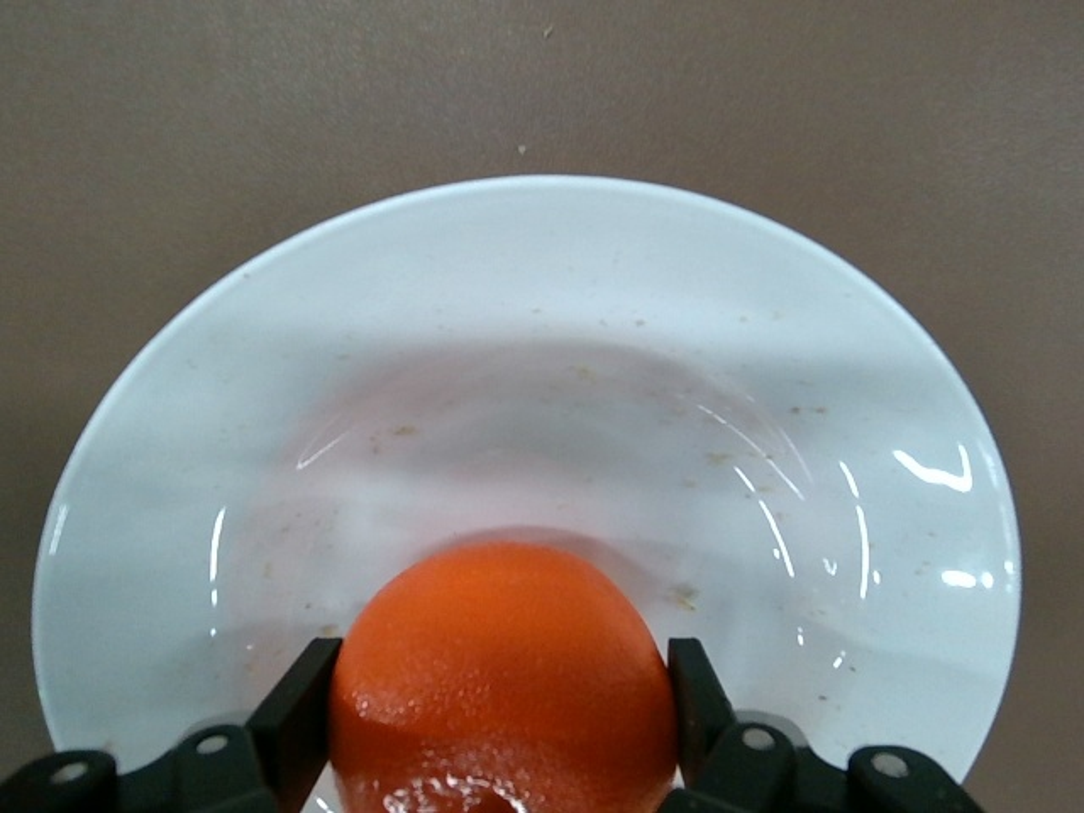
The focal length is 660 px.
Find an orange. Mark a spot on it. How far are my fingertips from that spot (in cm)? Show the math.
Where the fingertips would meet: pixel (506, 661), depth: about 16.4 cm
Orange: pixel (503, 676), depth: about 11.7 cm
Ahead = object depth - fingertip depth = 11.7 - 16.4 = -4.7 cm
Right of the fingertips: about 0.3 cm
Down from the fingertips: about -1.5 cm
Distance = sqrt(ahead^2 + right^2 + down^2) = sqrt((-4.7)^2 + 0.3^2 + (-1.5)^2) = 4.9 cm
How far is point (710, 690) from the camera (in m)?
0.127
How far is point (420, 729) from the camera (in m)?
0.115
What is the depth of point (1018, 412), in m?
0.179
